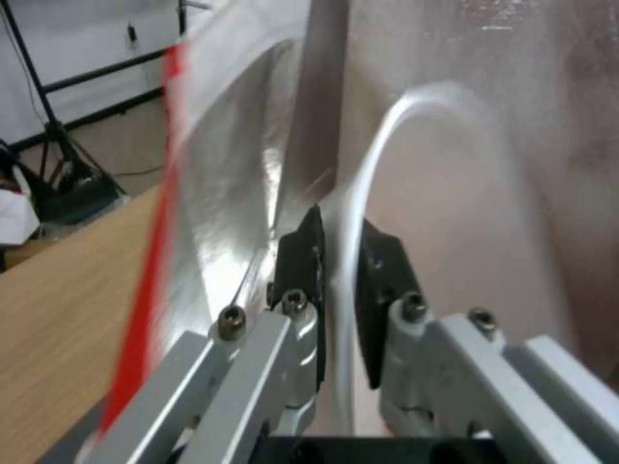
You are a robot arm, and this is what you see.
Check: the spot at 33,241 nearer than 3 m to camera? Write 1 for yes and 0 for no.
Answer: 1
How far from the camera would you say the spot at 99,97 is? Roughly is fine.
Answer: Roughly 2.3 m from the viewpoint.
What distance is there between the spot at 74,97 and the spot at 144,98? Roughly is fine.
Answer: About 0.5 m.
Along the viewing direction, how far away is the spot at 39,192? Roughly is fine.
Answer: Around 1.6 m.
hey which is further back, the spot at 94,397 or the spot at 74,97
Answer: The spot at 74,97, I'd say.
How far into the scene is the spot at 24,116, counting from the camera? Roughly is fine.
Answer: Roughly 2.0 m.
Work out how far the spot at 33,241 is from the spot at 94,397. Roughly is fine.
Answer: It's about 1.4 m.
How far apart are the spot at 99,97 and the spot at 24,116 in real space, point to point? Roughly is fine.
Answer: That's roughly 0.5 m.
